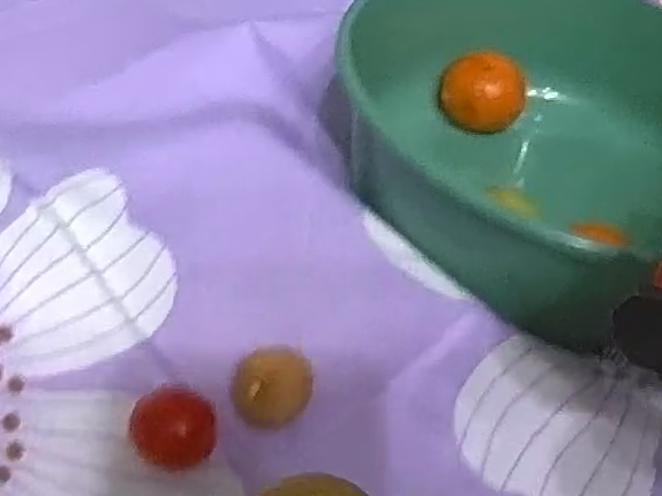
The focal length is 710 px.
### Estimate the true distance between the orange seen at 484,84 and the green bowl seen at 645,126. Answer in centimeters. Answer in JSON.
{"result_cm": 9.4}

### Grasp planning: width of the red tomato seen at 171,422 (centimeters)? Answer in JSON.
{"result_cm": 2.8}

### closer to camera: the red tomato seen at 171,422 or the green bowl seen at 645,126? Answer in JSON.
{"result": "red tomato"}

### What distance separates the orange seen at 484,84 from the camera (centimeters)? Answer in JSON.
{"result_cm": 32.0}

